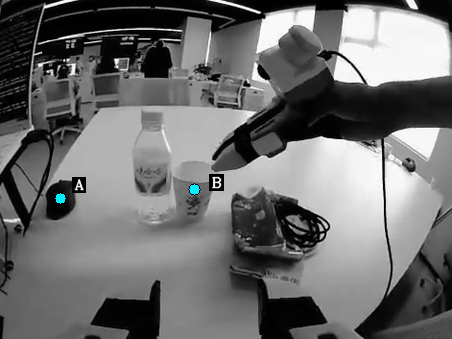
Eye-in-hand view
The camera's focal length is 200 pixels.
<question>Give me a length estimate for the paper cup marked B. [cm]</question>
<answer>9.9 cm</answer>
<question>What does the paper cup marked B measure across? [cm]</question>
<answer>5.7 cm</answer>
